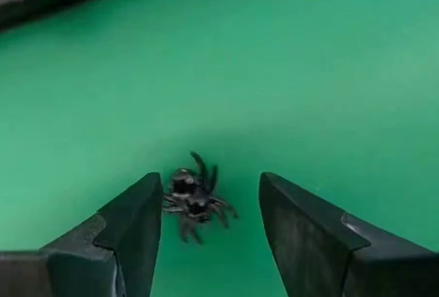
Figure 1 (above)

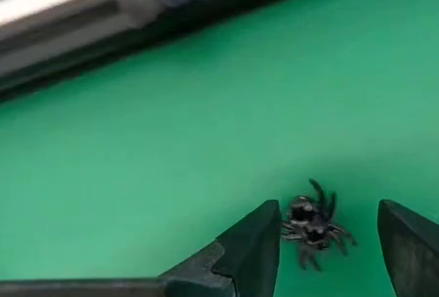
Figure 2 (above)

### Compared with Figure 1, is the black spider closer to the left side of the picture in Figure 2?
no

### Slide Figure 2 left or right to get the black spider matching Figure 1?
left

